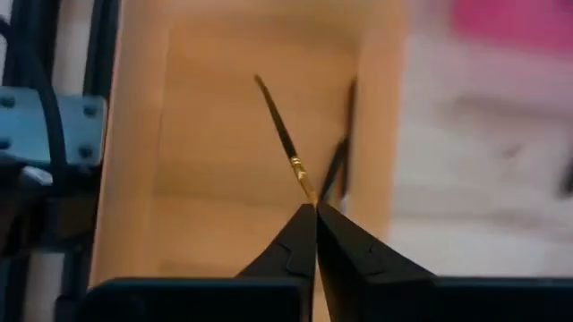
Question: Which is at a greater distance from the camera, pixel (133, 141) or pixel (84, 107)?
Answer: Looks like pixel (133, 141).

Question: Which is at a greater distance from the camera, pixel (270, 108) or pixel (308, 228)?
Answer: Looks like pixel (270, 108).

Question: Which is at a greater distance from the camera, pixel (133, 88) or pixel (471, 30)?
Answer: Looks like pixel (471, 30).

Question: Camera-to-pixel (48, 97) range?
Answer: It's about 203 millimeters away.

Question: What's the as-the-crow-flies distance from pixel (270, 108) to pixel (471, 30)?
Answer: Close to 222 millimeters.

